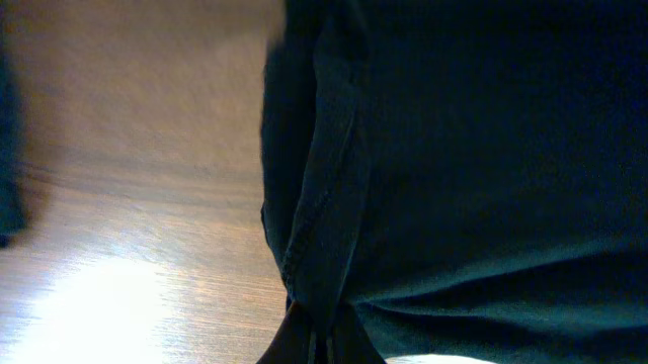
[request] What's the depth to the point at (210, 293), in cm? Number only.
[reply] 28.8
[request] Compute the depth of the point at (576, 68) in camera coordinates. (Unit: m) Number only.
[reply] 0.245
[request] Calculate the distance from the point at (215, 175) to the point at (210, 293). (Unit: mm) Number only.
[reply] 106
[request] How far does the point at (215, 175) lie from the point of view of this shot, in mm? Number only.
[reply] 271
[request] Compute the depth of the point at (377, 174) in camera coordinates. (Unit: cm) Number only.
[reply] 25.1
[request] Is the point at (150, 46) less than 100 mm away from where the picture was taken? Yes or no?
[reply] no
